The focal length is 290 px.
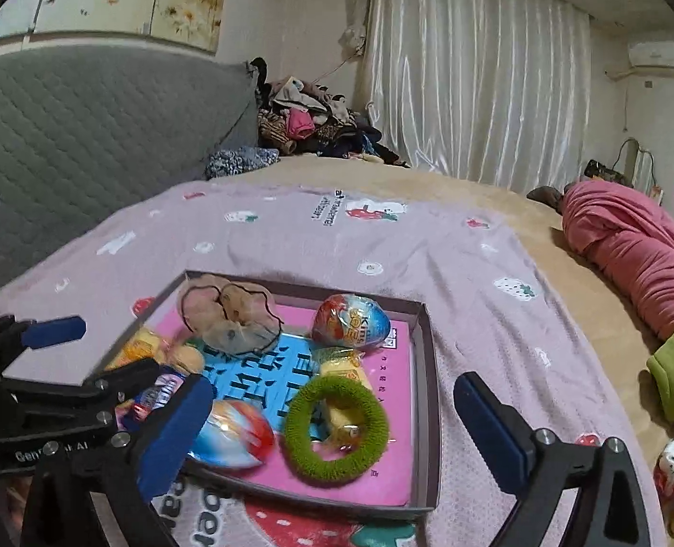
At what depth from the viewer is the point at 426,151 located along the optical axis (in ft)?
7.186

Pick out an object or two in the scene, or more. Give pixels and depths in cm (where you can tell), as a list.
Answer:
- pink floor (398, 434): 21.0 cm
- beige scrunchie (230, 315): 27.6 cm
- green hair ring (335, 427)

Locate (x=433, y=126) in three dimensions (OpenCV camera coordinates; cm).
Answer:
(78.3, -120.8, 209.4)

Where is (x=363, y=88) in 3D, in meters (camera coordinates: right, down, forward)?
(0.229, -1.586, 2.144)

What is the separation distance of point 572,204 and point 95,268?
1.127 metres

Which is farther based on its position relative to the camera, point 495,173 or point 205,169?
point 495,173

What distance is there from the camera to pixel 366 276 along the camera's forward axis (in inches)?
16.01

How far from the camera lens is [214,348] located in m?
0.259

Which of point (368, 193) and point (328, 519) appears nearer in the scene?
point (328, 519)

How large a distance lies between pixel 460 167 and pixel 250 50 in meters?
1.930

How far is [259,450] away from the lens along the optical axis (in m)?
0.160

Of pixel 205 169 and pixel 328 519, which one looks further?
pixel 205 169

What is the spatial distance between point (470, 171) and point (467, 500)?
258.2 centimetres

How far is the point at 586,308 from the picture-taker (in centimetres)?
39.2

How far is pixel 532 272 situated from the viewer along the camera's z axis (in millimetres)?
468

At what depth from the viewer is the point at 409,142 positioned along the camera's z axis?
7.144 ft

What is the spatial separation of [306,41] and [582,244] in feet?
8.713

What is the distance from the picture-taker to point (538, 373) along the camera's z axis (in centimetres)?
26.0
